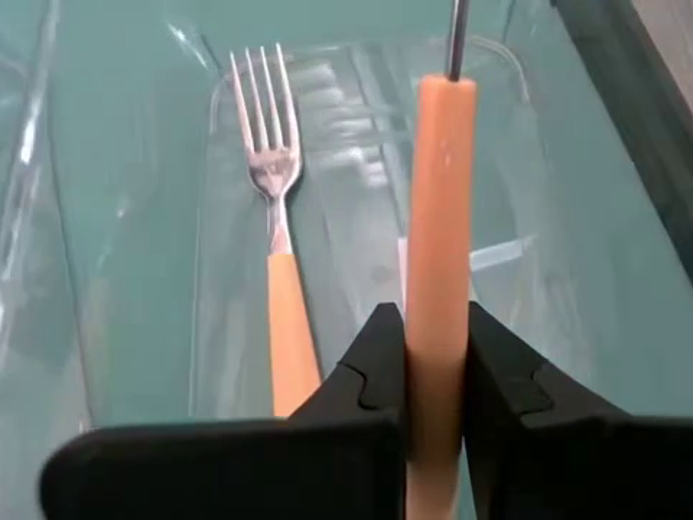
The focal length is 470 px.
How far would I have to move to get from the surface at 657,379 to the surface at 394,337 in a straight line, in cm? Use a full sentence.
The straight-line distance between the surface at 657,379 and the surface at 394,337 is 12.2 cm.
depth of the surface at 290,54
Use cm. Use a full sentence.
The distance between the lens and the surface at 290,54 is 22.6 cm.
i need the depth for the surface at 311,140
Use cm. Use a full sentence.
The range from the camera to the surface at 311,140 is 20.7 cm.
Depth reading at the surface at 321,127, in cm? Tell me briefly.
The depth of the surface at 321,127 is 20.9 cm.
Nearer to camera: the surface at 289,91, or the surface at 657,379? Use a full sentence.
The surface at 289,91 and the surface at 657,379 differ in depth, and the closer of them is the surface at 657,379.
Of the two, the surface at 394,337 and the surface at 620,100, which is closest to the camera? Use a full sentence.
Between the surface at 394,337 and the surface at 620,100, the one more in the foreground is the surface at 394,337.
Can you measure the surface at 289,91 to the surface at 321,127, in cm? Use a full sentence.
The real-world distance between the surface at 289,91 and the surface at 321,127 is approximately 2.5 cm.
